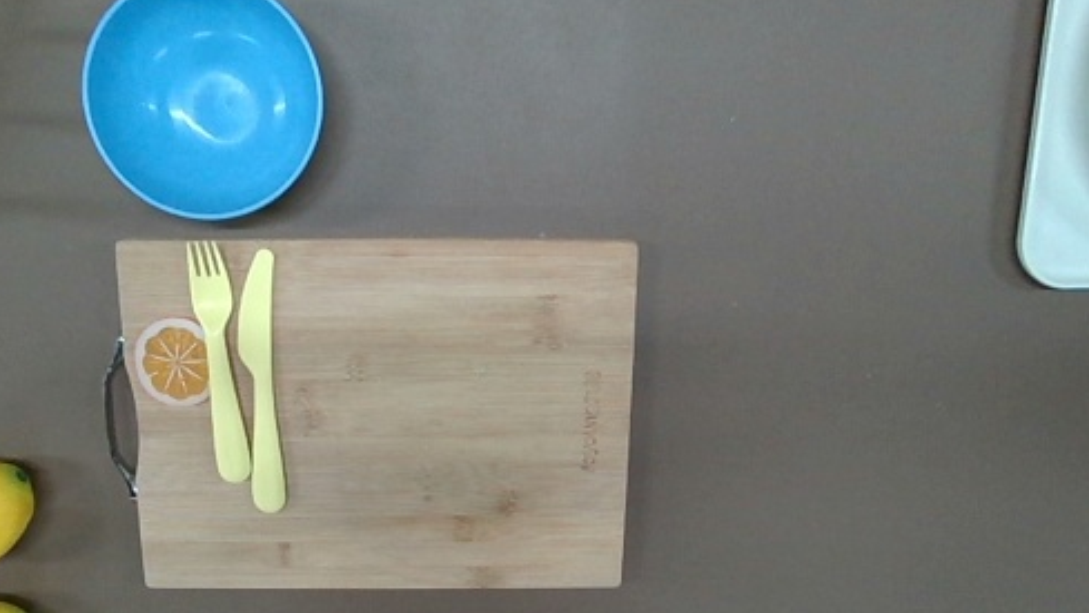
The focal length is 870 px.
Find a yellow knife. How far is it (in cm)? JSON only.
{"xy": [257, 299], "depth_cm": 55.0}
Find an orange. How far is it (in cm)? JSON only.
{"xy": [172, 366], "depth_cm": 55.9}
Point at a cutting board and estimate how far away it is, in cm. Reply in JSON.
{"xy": [455, 371], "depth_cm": 56.4}
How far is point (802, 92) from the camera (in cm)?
54.2
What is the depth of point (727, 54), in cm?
53.6
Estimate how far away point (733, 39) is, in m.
0.53
